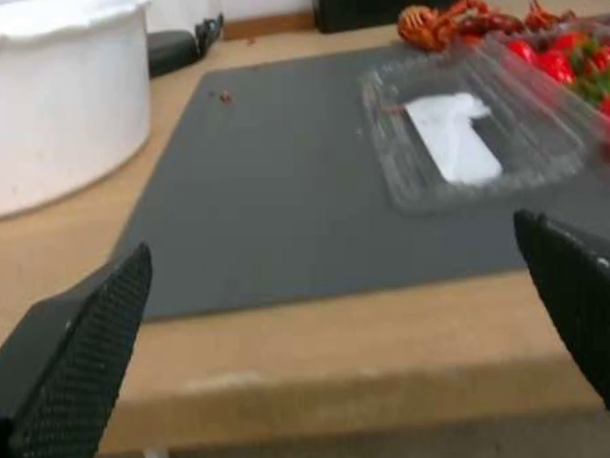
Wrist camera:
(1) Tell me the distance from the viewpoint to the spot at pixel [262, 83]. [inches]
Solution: 19.2 in from the camera.
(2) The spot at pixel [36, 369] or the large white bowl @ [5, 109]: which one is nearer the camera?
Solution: Looks like the spot at pixel [36, 369].
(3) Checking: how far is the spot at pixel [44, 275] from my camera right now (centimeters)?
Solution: Close to 24.6 cm.
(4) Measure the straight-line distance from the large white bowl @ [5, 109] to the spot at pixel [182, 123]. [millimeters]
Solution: They're about 162 mm apart.
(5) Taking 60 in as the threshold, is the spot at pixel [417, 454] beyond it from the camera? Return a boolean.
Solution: False
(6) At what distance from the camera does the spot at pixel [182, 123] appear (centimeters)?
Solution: Roughly 41.3 cm from the viewpoint.
